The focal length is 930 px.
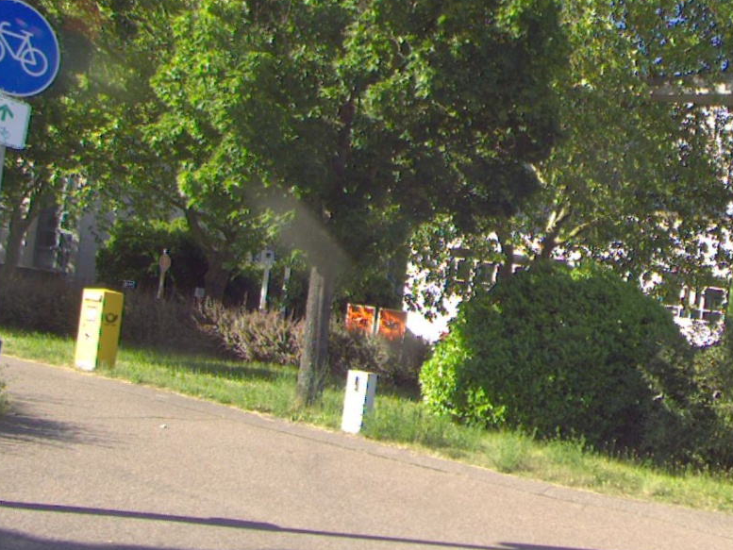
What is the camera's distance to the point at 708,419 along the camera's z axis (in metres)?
12.3

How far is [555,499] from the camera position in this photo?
9009 millimetres

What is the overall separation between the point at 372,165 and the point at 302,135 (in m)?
1.02

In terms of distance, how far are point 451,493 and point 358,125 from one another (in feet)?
18.3

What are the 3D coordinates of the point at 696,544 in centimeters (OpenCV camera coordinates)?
(290, 228, 774)

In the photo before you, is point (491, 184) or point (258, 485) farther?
point (491, 184)

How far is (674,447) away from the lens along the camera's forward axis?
12.1 metres

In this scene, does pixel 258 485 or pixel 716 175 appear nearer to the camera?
pixel 258 485

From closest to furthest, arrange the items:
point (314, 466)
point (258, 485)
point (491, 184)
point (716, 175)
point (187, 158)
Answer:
point (258, 485), point (314, 466), point (491, 184), point (187, 158), point (716, 175)

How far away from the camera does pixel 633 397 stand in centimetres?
1318

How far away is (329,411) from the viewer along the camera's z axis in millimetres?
13518

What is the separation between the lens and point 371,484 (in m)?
8.76

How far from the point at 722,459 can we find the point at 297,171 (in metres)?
7.02

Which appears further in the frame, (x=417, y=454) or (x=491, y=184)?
(x=491, y=184)

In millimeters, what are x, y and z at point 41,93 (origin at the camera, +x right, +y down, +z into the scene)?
(-2146, -1153, 6786)

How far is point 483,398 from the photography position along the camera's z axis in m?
14.2

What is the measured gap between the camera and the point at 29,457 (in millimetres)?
8162

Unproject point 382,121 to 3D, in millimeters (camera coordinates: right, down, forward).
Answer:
(258, -1995, 12978)

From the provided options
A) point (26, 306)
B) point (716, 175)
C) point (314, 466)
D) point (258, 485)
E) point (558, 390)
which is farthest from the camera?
point (26, 306)

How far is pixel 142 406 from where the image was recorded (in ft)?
40.0

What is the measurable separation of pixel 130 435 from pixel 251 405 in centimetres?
320

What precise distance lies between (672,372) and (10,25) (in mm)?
9557

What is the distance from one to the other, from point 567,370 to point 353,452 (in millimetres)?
4711
